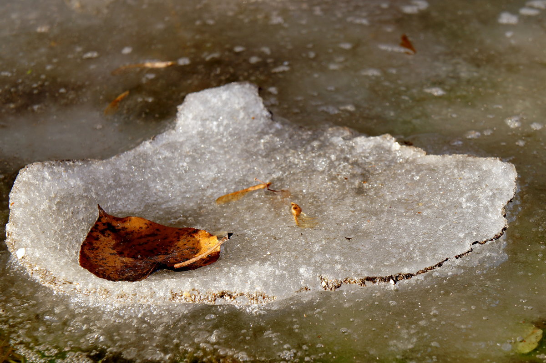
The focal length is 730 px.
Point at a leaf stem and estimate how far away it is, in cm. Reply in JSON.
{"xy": [201, 254], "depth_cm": 32.4}
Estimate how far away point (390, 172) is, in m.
0.36
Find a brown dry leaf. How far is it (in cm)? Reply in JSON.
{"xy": [143, 247], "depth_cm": 32.9}
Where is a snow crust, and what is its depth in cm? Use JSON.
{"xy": [266, 243], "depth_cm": 33.1}
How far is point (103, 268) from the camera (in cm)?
31.6
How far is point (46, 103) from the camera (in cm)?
42.9
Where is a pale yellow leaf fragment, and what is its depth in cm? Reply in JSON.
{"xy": [144, 66], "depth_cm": 45.8}
